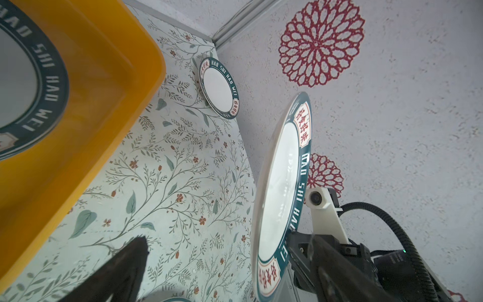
From the wrist camera view, how far is the shallow rectangular yellow-orange plastic bin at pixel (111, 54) from the fingertips? Report lengths in m. Format: JSON -> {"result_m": 0.344}
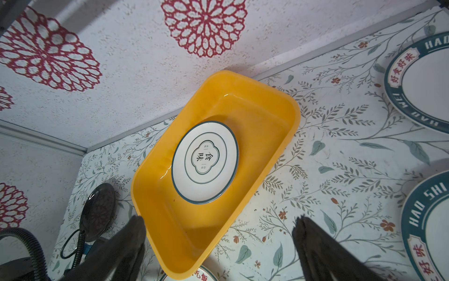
From the wrist camera view, how far is the plate at pixel (406, 70) from the fingertips? Report lengths in m. Format: JSON -> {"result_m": 0.398}
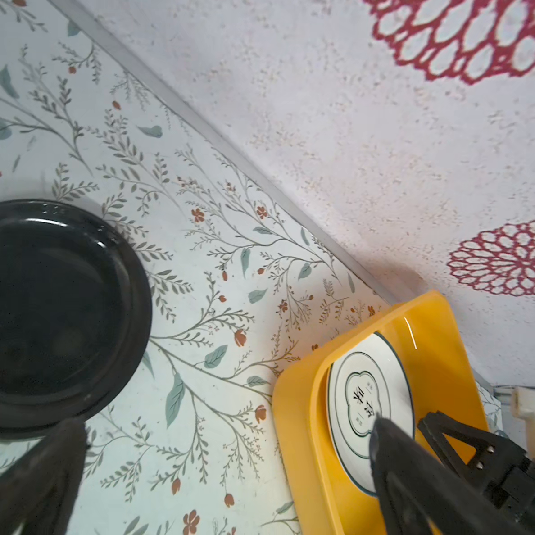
From the wrist camera view, how far is the black plate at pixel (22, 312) from the fingertips? Report lengths in m. Format: JSON -> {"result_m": 0.180}
